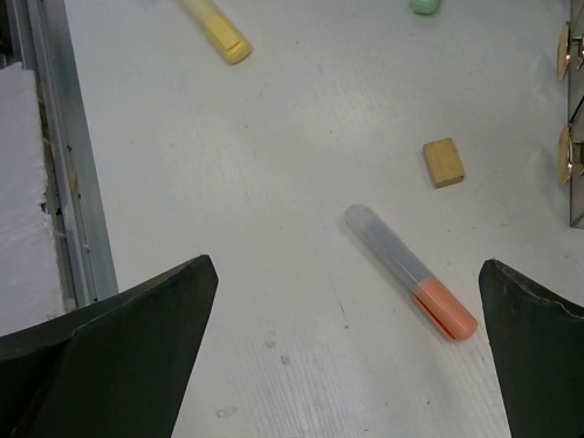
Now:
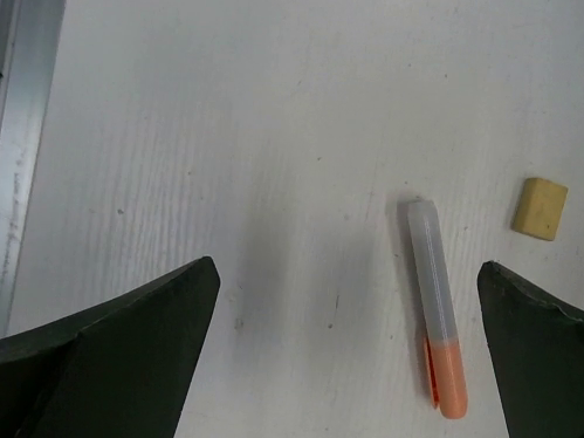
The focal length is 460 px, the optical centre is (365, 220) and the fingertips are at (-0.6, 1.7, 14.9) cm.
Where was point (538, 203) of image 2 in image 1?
[434, 159]
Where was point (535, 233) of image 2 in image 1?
[447, 179]
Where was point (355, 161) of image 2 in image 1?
[303, 213]
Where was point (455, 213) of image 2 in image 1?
[387, 202]
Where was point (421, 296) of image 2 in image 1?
[393, 270]
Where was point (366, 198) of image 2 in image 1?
[323, 231]
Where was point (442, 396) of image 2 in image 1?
[451, 328]
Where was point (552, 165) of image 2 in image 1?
[436, 132]
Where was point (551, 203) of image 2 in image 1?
[444, 153]
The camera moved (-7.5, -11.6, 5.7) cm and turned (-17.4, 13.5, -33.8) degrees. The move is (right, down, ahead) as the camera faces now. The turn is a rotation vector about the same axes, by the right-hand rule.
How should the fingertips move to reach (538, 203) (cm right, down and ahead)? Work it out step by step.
Same point in image 1: (434, 159)
Lens distortion: small
Without the rotation = (434, 159) rotated by (17.4, -13.5, 33.8) degrees = (397, 38)
Disparity in y = 38 - 203 = -165 px
Pixels from centre = 38 - 220 = -182 px
Depth = (focal length × move down - pixels from centre × move ahead) / disparity = (460 × (-11.6) - (-182) × 5.7) / (-165) = (-5336 - (-1037.4)) / (-165) = -4298.6 / (-165) = 26.1 cm
Right of the camera = (x - centre x) × depth / focal length = (538 - 365) × 26.1 / 460 = 9.8 cm
Down from the camera = (y - centre y) × depth / focal length = (203 - 220) × 26.1 / 460 = -1.0 cm
From the fingertips = (right, down, depth) - fingertips = (9.8, -1.0, 26.1) - (-0.6, 1.7, 14.9) = (10.4, -2.7, 11.2) cm
Is that point where the fingertips would close? no
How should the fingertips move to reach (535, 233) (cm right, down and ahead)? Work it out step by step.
Same point in image 1: (447, 179)
Lens distortion: small
Without the rotation = (447, 179) rotated by (17.4, -13.5, 33.8) degrees = (396, 65)
Disparity in y = 65 - 233 = -168 px
Pixels from centre = 65 - 220 = -155 px
Depth = (focal length × move down - pixels from centre × move ahead) / disparity = (460 × (-11.6) - (-155) × 5.7) / (-168) = (-5336 - (-883.5)) / (-168) = -4452.5 / (-168) = 26.5 cm
Right of the camera = (x - centre x) × depth / focal length = (535 - 365) × 26.5 / 460 = 9.8 cm
Down from the camera = (y - centre y) × depth / focal length = (233 - 220) × 26.5 / 460 = 0.7 cm
From the fingertips = (right, down, depth) - fingertips = (9.8, 0.7, 26.5) - (-0.6, 1.7, 14.9) = (10.4, -1.0, 11.6) cm
Is that point where the fingertips would close? no
